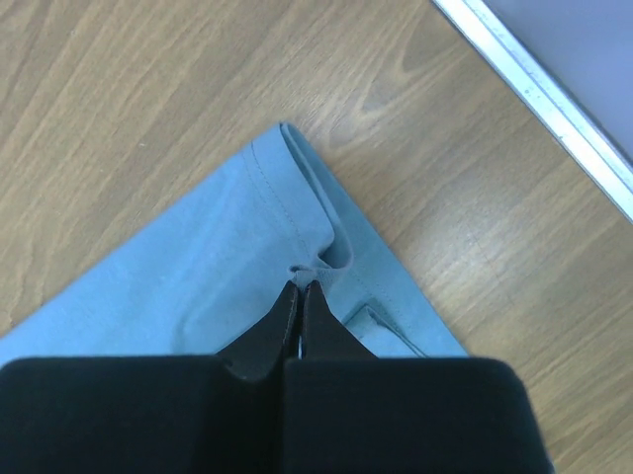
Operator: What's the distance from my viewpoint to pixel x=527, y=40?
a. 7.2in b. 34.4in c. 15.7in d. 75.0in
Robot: a
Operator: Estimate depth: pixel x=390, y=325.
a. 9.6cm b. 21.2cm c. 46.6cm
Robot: b
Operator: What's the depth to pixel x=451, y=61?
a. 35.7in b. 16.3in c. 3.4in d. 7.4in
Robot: d
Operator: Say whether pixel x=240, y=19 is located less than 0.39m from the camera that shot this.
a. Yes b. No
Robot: a
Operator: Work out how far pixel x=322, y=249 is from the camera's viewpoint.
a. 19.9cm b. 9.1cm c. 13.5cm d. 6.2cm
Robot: a
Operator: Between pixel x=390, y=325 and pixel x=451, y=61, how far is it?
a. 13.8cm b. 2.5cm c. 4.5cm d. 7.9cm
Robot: a
